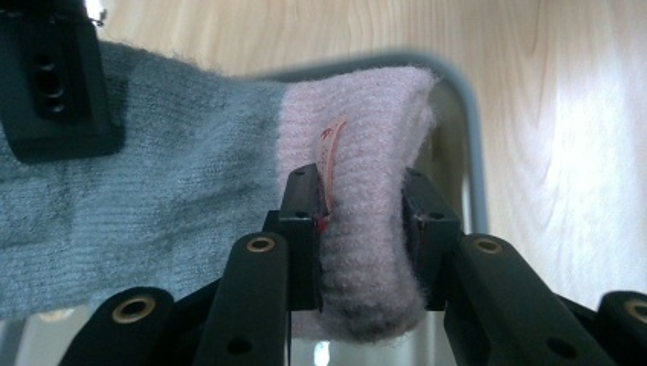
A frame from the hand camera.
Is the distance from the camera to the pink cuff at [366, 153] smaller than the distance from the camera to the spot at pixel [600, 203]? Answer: yep
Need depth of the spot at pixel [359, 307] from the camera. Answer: Looking through the camera, the spot at pixel [359, 307] is about 3.2 inches away.
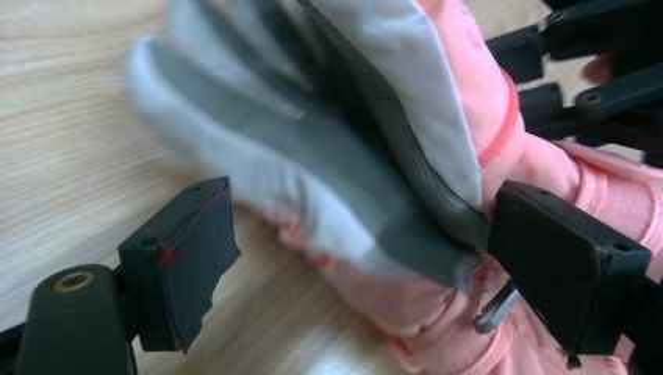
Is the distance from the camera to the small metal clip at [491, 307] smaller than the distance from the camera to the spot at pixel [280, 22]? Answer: yep
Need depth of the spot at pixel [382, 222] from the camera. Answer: Looking through the camera, the spot at pixel [382, 222] is about 4.0 inches away.
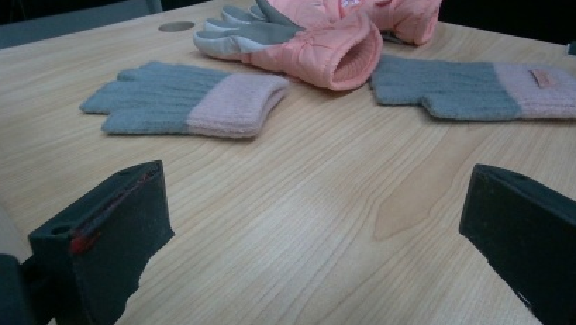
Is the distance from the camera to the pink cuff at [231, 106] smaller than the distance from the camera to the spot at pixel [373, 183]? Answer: nope
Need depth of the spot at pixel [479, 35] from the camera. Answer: Looking through the camera, the spot at pixel [479, 35] is about 14.9 inches away.
